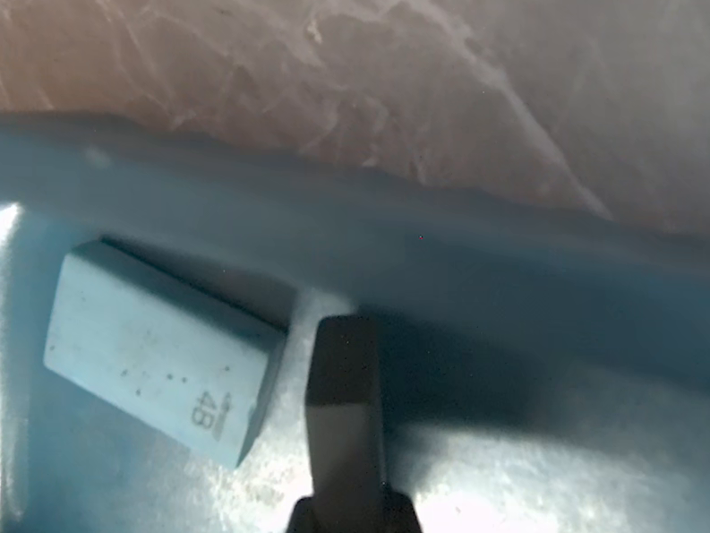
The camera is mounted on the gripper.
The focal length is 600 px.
* **point column 365, row 469 depth (from camera) (mm):** 87
* **point column 365, row 469–point column 351, row 90 distance (mm):** 56
* **distance to point column 456, row 520 minus distance to point column 621, row 96 (mm):** 26
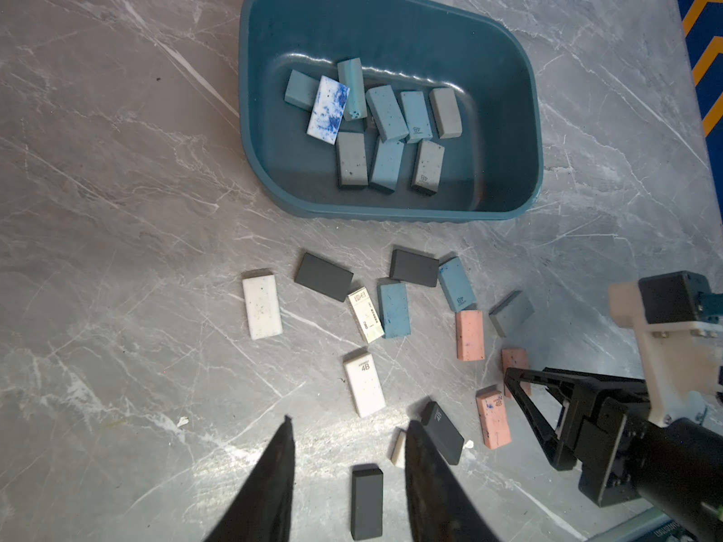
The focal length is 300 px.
* **point column 500, row 134 depth (from camera) (mm):** 299
* **point column 218, row 304–point column 116, row 156 distance (mm):** 126
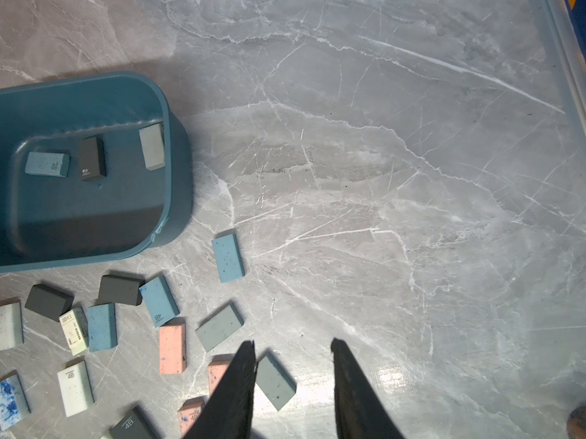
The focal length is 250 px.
* **point column 508, row 21 depth (from camera) (mm):** 273
* **point column 236, row 314–point column 60, row 93 distance (mm):** 271
